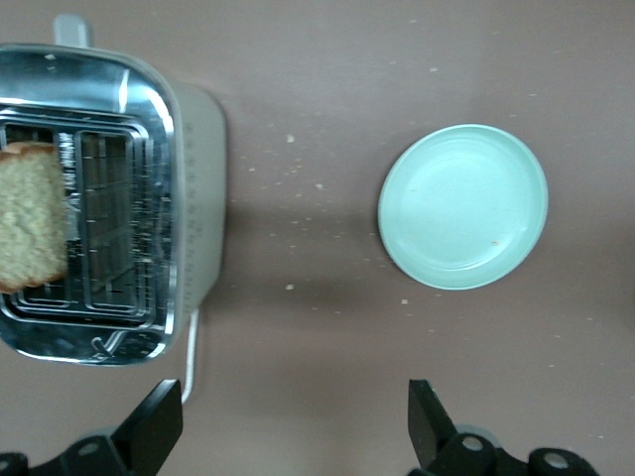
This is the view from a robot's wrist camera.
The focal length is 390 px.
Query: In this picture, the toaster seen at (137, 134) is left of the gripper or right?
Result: Left
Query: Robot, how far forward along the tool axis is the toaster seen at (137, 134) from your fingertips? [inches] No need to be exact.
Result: 5 in
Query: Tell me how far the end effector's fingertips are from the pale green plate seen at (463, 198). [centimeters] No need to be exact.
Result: 37 cm
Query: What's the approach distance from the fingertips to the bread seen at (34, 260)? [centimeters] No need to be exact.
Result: 12 cm
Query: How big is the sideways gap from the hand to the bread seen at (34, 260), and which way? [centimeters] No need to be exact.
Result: 20 cm to the left
